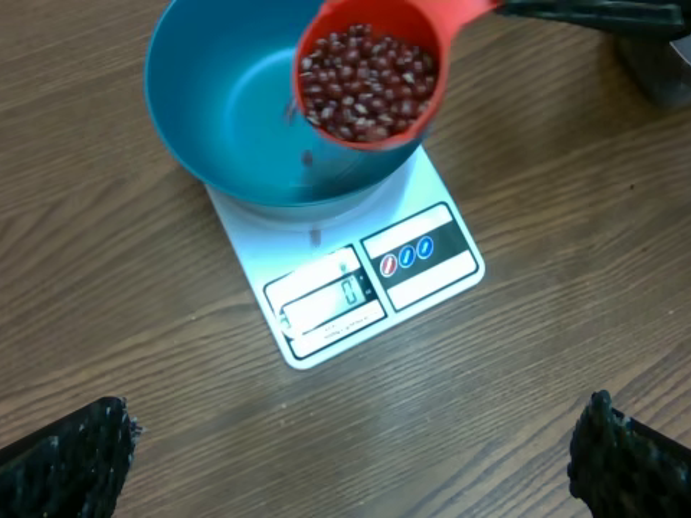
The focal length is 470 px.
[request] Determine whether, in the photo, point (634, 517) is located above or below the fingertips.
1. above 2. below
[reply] 2
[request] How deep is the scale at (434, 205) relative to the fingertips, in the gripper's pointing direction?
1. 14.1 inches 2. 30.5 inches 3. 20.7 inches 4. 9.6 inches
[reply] 4
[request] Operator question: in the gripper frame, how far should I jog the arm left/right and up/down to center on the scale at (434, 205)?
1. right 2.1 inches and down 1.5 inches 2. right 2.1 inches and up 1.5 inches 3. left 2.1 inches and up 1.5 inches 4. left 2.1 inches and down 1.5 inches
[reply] 1
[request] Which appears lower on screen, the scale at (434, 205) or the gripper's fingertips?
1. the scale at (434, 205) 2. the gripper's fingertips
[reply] 2
